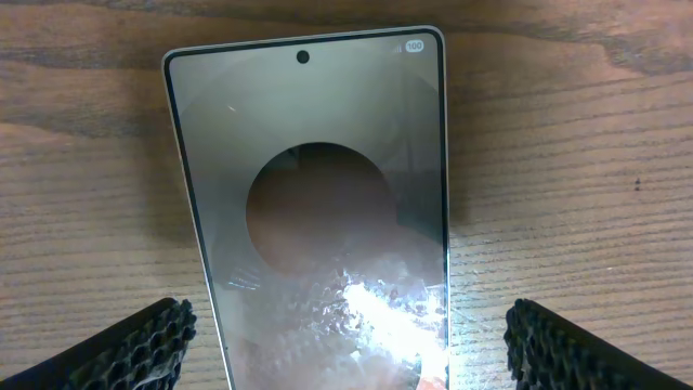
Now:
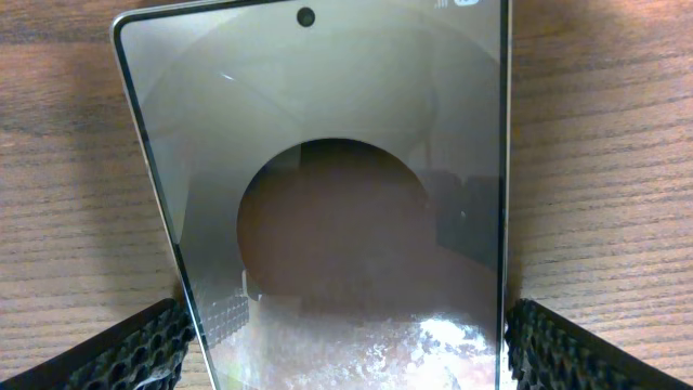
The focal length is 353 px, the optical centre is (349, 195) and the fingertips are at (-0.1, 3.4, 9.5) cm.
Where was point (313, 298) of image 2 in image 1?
[303, 268]
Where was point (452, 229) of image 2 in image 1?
[407, 211]
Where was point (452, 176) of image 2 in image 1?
[407, 171]
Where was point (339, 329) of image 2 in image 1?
[322, 292]
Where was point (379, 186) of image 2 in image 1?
[356, 180]
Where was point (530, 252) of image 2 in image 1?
[471, 235]
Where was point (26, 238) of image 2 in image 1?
[74, 219]
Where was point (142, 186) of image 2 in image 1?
[172, 178]
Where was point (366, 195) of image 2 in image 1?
[346, 186]
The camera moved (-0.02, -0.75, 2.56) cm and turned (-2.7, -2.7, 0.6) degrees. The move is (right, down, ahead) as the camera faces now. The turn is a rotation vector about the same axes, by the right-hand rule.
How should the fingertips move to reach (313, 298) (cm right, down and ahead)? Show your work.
Match in image 1: (303, 268)
Lens distortion: small
Corrected for the turn = (303, 268) rotated by (2.7, 2.7, -0.6) degrees = (321, 251)
Parallax in y = 251 - 298 = -47 px
Pixels from centre = 251 - 195 = 56 px
Depth = (focal length · move down - pixels from centre · move ahead) / parallax = (353 · (-0.75) - 56 · 2.56) / (-47) = (-264.75 - 143.36) / (-47) = -408.11 / (-47) = 8.7 cm
Right of the camera = (x - centre x) · depth / focal length = (313 - 349) · 8.7 / 353 = -0.9 cm
Down from the camera = (y - centre y) · depth / focal length = (298 - 195) · 8.7 / 353 = 2.5 cm
From the fingertips = (right, down, depth) - fingertips = (-0.9, 2.5, 8.7) - (-0.1, 3.4, 9.5) = (-0.8, -0.9, -0.8) cm
Would the fingertips close on that exact spot? maybe
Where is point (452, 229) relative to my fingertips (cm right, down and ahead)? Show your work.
Match in image 1: (407, 211)
Lens distortion: small
Corrected for the turn = (407, 211) rotated by (2.7, 2.7, -0.6) degrees = (424, 194)
Parallax in y = 194 - 229 = -35 px
Pixels from centre = 194 - 195 = -1 px
Depth = (focal length · move down - pixels from centre · move ahead) / parallax = (353 · (-0.75) - (-1) · 2.56) / (-35) = (-264.75 - (-2.56)) / (-35) = -262.19 / (-35) = 7.5 cm
Right of the camera = (x - centre x) · depth / focal length = (452 - 349) · 7.5 / 353 = 2.2 cm
Down from the camera = (y - centre y) · depth / focal length = (229 - 195) · 7.5 / 353 = 0.7 cm
From the fingertips = (right, down, depth) - fingertips = (2.2, 0.7, 7.5) - (-0.1, 3.4, 9.5) = (2.3, -2.7, -2.0) cm
Would the fingertips close on that exact spot? no
